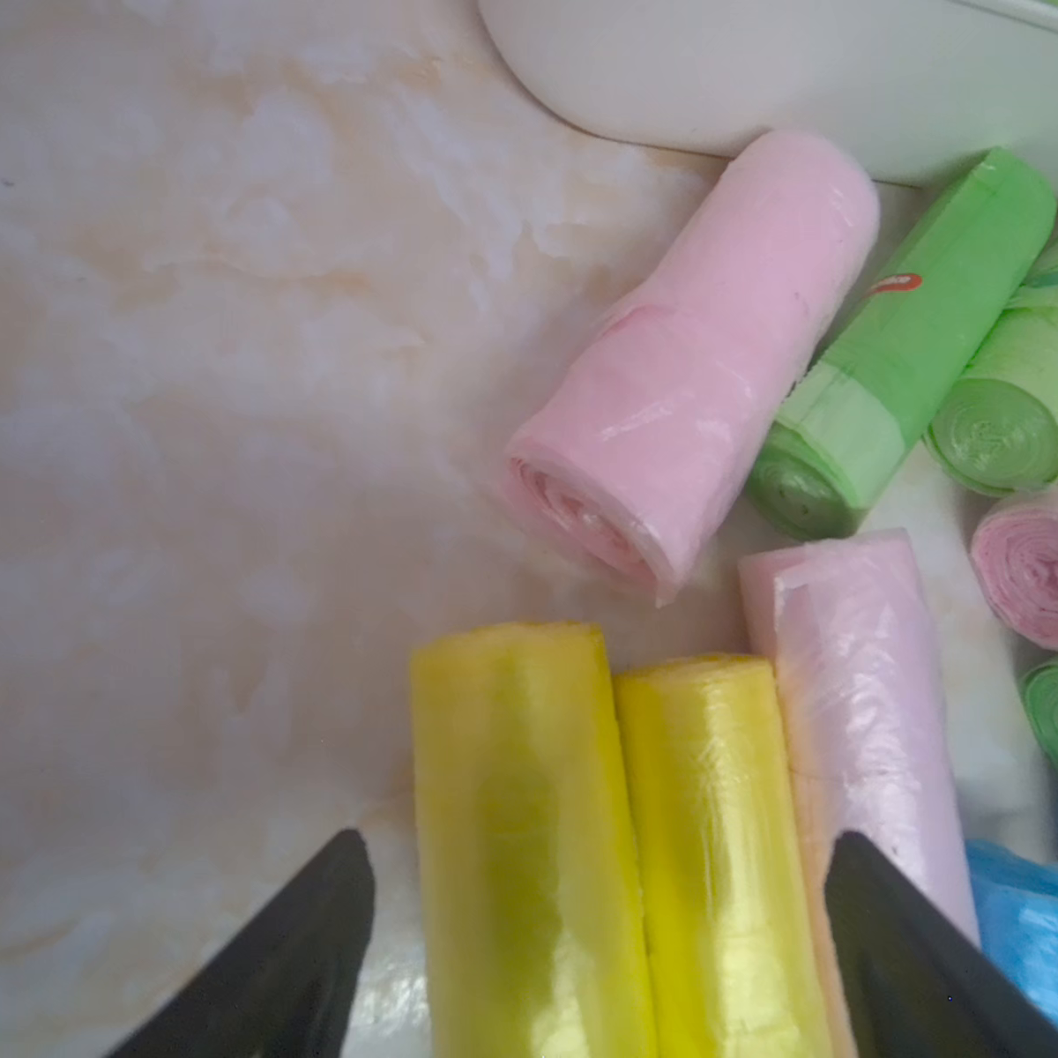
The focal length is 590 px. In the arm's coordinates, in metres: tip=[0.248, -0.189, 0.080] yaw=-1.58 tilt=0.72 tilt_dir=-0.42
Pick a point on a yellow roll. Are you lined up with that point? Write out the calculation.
Yellow roll: pixel (525, 835)
Spot straight below the gripper: (548, 809)
Gap right in the picture ≈ -0.005 m
Gap up in the picture ≈ -0.005 m
Picture right, in the arm's axes = (cos(yaw), sin(yaw)) = (cos(-1.58), sin(-1.58)) = (-0.009, -1.000)
Picture up, in the arm's axes = (-sin(yaw), cos(yaw)) = (1.000, -0.009)
Move = gap right × picture right + gap up × picture up = -0.005 × (-0.009, -1.000) + (-0.005) × (1.000, -0.009) = (-0.005, 0.005) m
Goal = tip + move = (0.248, -0.189) + (-0.005, 0.005) = (0.243, -0.184) m
Length of the move = √((-0.005)² + 0.005²) = 0.007 m
Lined up (within 0.02 m)? 0.007 < 0.02, so yes
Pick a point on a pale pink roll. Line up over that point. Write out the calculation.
Pale pink roll: pixel (631, 457)
Spot straight below the gripper: (548, 809)
Gap right in the picture ≈ 0.017 m
Gap up in the picture ≈ 0.072 m
Picture right, in the arm's axes = (cos(yaw), sin(yaw)) = (cos(-1.58), sin(-1.58)) = (-0.009, -1.000)
Picture up, in the arm's axes = (-sin(yaw), cos(yaw)) = (1.000, -0.009)
Move = gap right × picture right + gap up × picture up = 0.017 × (-0.009, -1.000) + 0.072 × (1.000, -0.009) = (0.072, -0.018) m
Goal = tip + move = (0.248, -0.189) + (0.072, -0.018) = (0.320, -0.207) m
Length of the move = √(0.072² + (-0.018)²) = 0.074 m
Lined up to begin with (within 0.02 m)? 0.074 ≥ 0.02, so no
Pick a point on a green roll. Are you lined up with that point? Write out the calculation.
Green roll: pixel (855, 416)
Spot straight below the gripper: (548, 809)
Gap right in the picture ≈ 0.089 m
Gap up in the picture ≈ 0.092 m
Picture right, in the arm's axes = (cos(yaw), sin(yaw)) = (cos(-1.58), sin(-1.58)) = (-0.009, -1.000)
Picture up, in the arm's axes = (-sin(yaw), cos(yaw)) = (1.000, -0.009)
Move = gap right × picture right + gap up × picture up = 0.089 × (-0.009, -1.000) + 0.092 × (1.000, -0.009) = (0.091, -0.090) m
Goal = tip + move = (0.248, -0.189) + (0.091, -0.090) = (0.339, -0.279) m
Length of the move = √(0.091² + (-0.090)²) = 0.128 m
Lined up (within 0.02 m)? 0.128 ≥ 0.02, so no
